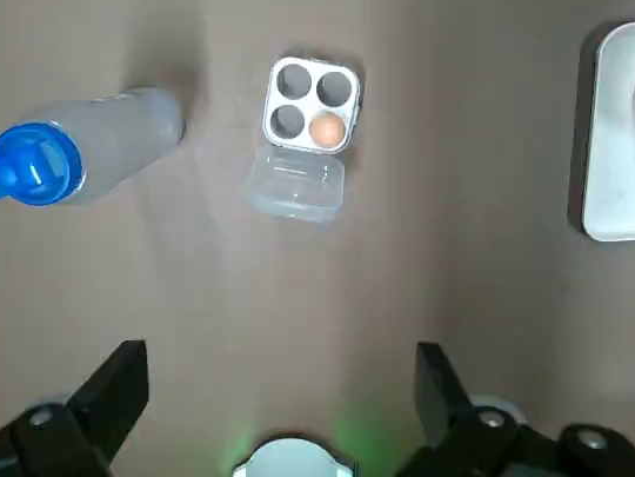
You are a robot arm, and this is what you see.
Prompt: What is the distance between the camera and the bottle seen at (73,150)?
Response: 353 mm

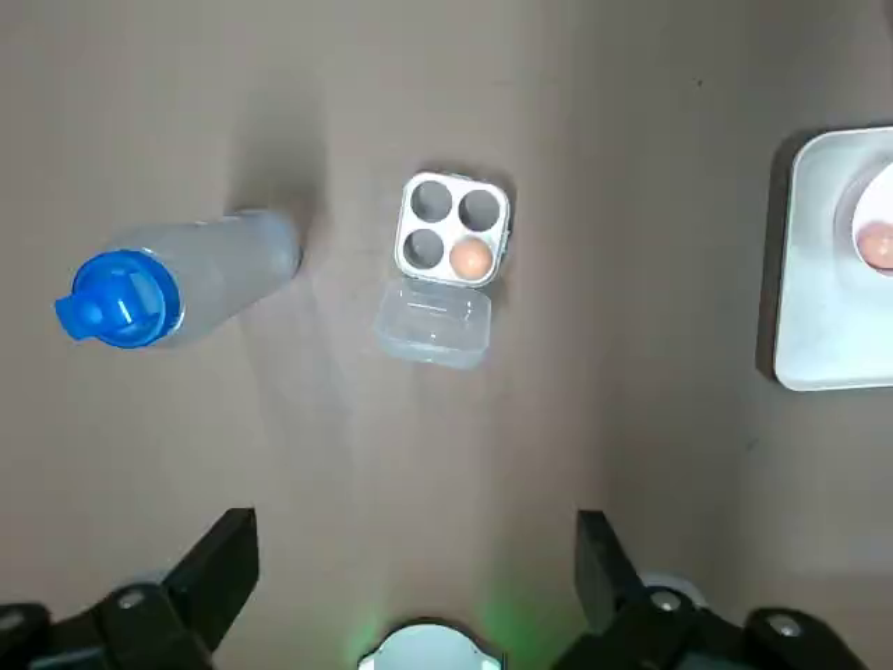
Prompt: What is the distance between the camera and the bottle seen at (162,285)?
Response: 346 mm

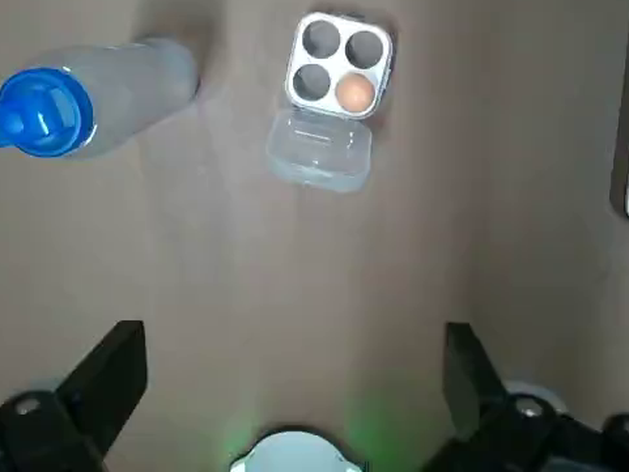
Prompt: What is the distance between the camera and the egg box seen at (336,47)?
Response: 558 mm

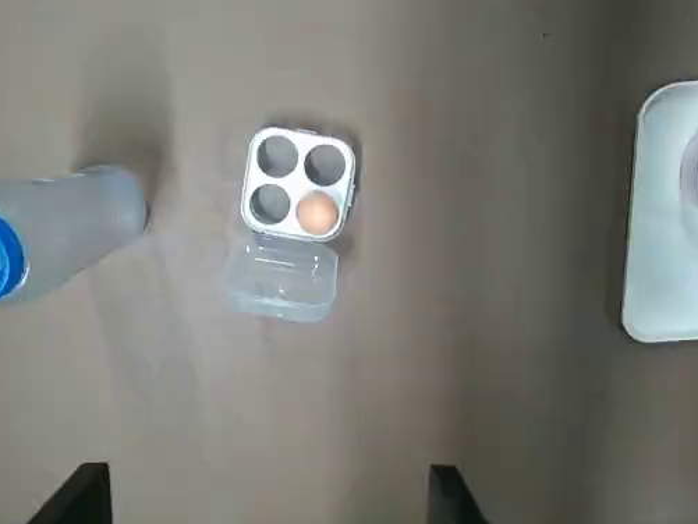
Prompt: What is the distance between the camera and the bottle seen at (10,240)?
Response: 350 mm

